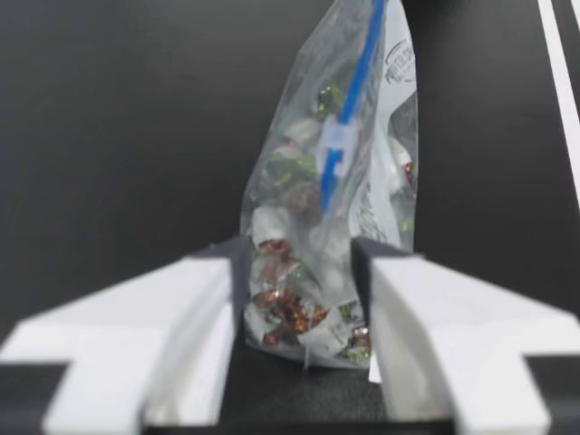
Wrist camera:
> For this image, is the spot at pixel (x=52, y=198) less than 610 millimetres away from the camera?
Yes.
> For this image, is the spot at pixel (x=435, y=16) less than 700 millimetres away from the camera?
Yes.
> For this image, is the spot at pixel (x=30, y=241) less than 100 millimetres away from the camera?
No.
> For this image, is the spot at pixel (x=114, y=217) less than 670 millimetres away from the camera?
Yes.
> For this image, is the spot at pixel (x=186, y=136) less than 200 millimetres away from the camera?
No.
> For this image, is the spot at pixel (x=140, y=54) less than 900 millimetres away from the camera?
Yes.
